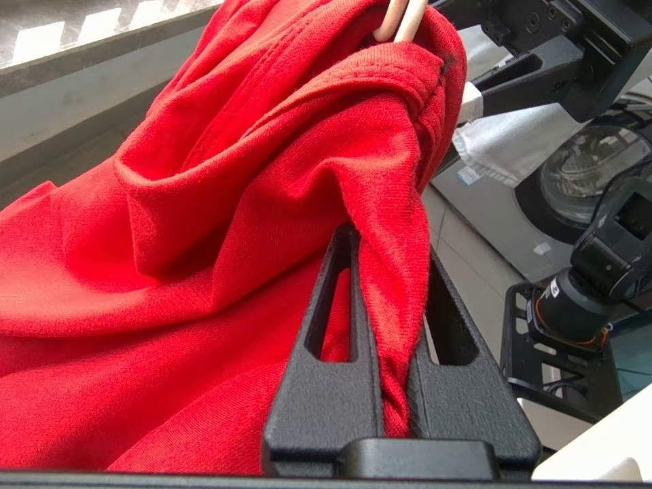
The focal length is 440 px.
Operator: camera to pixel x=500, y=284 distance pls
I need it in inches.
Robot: Approximately 48.0 in.
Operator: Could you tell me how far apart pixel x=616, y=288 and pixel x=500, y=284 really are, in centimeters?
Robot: Approximately 77.0 cm.
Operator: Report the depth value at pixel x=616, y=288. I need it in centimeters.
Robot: Approximately 47.0 cm.
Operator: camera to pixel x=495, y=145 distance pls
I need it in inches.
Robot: Approximately 26.0 in.
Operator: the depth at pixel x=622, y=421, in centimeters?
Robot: Approximately 30.2 cm.
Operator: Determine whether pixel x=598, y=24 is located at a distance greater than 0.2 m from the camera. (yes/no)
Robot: Yes.
